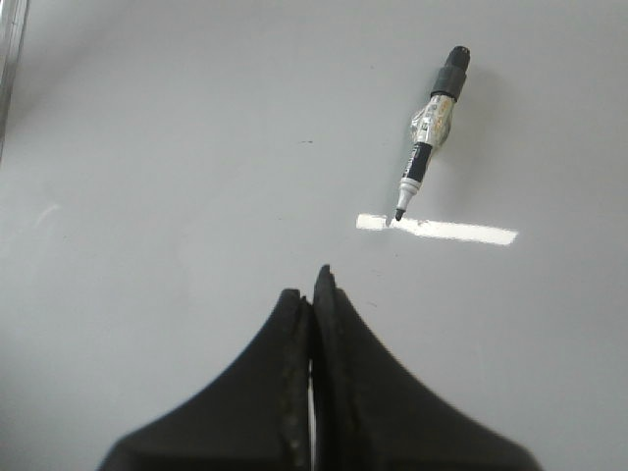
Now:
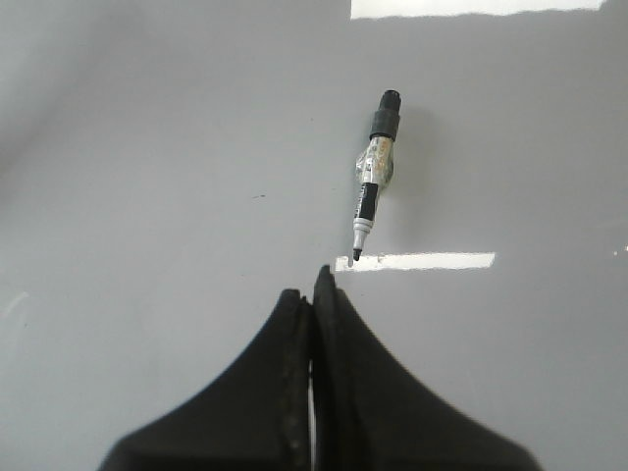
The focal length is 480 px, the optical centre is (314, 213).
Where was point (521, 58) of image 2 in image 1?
[606, 29]
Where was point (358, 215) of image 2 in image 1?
[407, 175]
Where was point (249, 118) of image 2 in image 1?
[306, 57]
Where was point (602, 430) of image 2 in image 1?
[618, 422]
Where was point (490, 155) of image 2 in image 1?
[554, 130]
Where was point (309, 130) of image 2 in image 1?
[367, 79]
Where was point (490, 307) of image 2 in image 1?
[526, 286]
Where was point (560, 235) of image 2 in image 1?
[613, 224]
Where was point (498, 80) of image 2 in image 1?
[578, 50]
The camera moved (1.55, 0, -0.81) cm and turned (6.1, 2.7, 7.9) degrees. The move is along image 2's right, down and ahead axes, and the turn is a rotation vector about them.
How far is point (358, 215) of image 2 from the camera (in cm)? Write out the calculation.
Match in image 1: (407, 175)
Lens distortion: small
Without the rotation = (407, 175) rotated by (-6.1, -2.7, -7.9) degrees = (381, 215)
Parallax in x = 381 − 358 = 23 px
Pixels from centre = 381 − 314 = 67 px
Depth = (focal length × move right − pixels from centre × move ahead) / parallax = (480 × 1.55 − 67 × (-0.81)) / 23 = (744 − (-54.27)) / 23 = 798.27 / 23 = 34.7 cm
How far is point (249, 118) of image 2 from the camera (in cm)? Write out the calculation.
Match in image 1: (306, 57)
Lens distortion: small
Without the rotation = (306, 57) rotated by (-6.1, -2.7, -7.9) degrees = (267, 115)
Parallax in x = 267 − 249 = 18 px
Pixels from centre = 267 − 314 = -47 px
Depth = (focal length × move right − pixels from centre × move ahead) / parallax = (480 × 1.55 − (-47) × (-0.81)) / 18 = (744 − 38.07) / 18 = 705.93 / 18 = 39.2 cm
